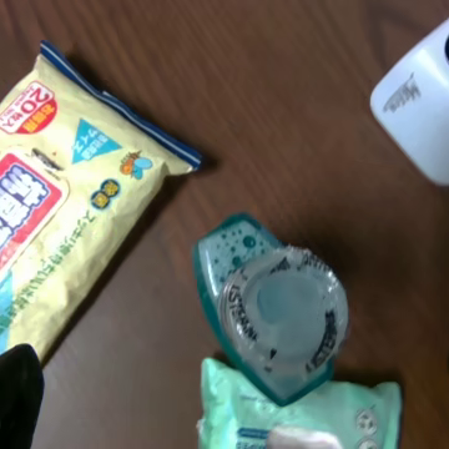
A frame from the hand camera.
Q: If I want the fingers aimed exactly at the green packet located at <349, 410>, how do I shift them without going forward?
A: 6.7 cm to the right / 12.7 cm down.
Q: From the fingertips, how far forward (along the gripper axis) is the green packet located at <349, 410>?
A: 9.7 cm.
